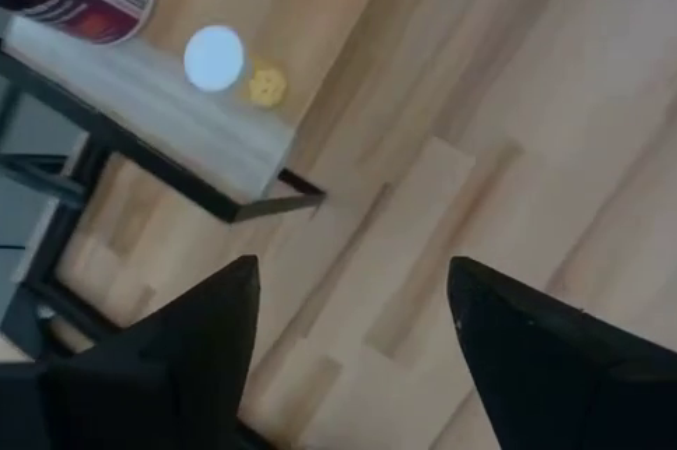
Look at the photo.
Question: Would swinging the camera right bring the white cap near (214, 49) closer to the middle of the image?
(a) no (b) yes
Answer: a

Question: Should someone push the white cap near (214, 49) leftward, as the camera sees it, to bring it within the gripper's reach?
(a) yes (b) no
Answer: b

